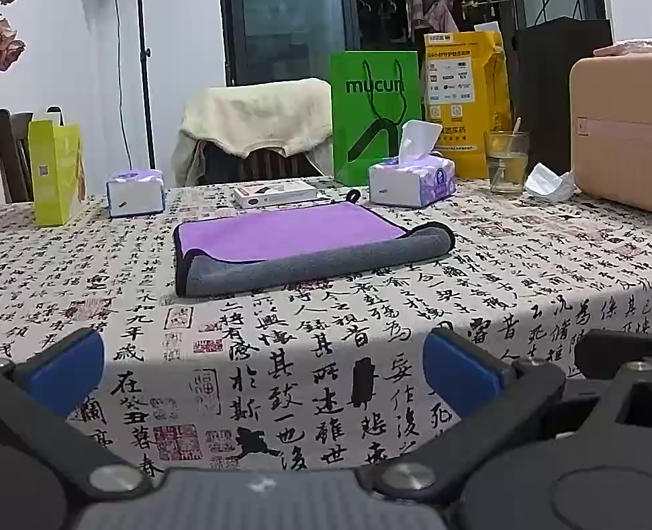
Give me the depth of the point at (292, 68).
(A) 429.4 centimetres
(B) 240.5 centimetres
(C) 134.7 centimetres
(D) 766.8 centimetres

(B) 240.5 centimetres

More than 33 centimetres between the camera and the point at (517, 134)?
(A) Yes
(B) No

(A) Yes

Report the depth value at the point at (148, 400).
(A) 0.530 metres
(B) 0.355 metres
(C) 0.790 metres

(B) 0.355 metres

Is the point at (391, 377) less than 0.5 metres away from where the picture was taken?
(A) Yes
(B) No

(A) Yes

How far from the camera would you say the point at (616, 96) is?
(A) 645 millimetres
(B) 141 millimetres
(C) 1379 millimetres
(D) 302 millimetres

(A) 645 millimetres

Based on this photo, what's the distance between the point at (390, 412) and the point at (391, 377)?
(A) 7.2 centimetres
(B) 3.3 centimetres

(B) 3.3 centimetres

